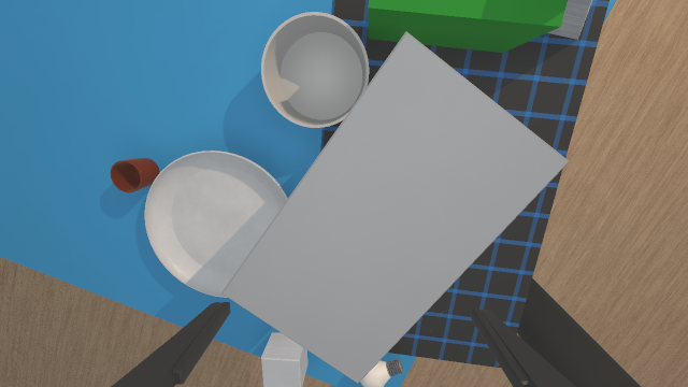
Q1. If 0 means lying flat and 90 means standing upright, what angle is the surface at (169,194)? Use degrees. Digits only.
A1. 25

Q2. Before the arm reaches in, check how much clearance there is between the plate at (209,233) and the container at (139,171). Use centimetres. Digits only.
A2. 0.5

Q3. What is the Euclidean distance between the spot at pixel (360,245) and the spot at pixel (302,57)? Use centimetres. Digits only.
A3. 24.2

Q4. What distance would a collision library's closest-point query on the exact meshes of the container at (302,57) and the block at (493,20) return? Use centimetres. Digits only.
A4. 1.1

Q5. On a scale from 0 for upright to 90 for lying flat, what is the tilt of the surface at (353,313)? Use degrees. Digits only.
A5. 90

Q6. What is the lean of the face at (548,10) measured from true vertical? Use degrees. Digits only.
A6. 90

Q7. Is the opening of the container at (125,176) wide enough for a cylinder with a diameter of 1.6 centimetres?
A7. Yes.

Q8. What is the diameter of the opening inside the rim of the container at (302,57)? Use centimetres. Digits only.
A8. 9.2

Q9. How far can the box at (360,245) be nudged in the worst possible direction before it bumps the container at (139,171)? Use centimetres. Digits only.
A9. 16.8

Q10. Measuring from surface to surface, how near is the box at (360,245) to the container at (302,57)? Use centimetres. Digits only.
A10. 0.5

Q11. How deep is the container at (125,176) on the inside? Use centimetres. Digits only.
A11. 3.0

